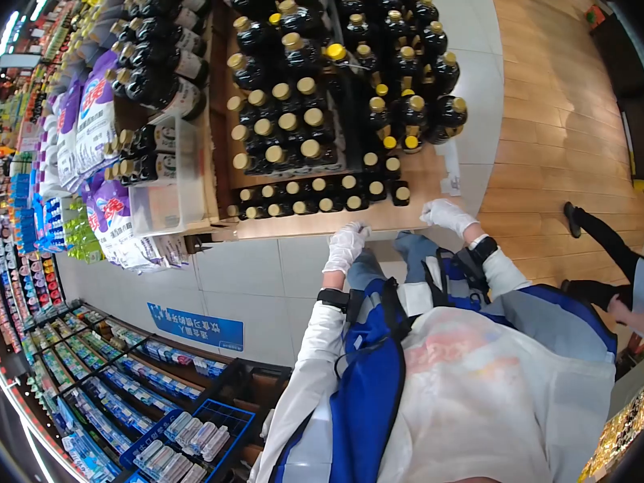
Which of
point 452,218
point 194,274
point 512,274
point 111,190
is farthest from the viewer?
point 194,274

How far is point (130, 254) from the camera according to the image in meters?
0.71

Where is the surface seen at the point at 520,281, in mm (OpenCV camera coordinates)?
(371, 76, 347)

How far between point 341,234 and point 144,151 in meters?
0.54

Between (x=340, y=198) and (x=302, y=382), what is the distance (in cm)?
47.3

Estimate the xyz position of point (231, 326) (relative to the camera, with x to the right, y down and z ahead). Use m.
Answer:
(-0.794, 0.743, 1.975)

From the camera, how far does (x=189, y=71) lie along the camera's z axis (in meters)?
0.51

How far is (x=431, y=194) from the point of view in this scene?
0.79 metres

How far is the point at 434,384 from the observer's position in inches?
7.42

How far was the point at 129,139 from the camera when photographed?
401 millimetres

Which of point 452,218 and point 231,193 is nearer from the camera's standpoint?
point 452,218

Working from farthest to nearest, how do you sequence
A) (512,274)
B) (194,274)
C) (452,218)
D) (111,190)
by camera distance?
(194,274) → (111,190) → (452,218) → (512,274)

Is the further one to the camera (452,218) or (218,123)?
(218,123)

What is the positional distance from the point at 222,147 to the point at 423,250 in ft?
2.55

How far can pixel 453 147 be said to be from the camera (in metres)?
0.74

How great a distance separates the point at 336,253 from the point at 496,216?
1382mm

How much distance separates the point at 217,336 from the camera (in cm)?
202.0

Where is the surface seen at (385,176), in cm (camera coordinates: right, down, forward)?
(18.1, -18.3, 66.8)

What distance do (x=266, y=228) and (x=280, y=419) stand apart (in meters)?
0.75

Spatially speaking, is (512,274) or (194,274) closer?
(512,274)

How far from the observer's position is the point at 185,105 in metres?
0.52

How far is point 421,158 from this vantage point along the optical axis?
760 millimetres

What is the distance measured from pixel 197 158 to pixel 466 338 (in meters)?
0.73
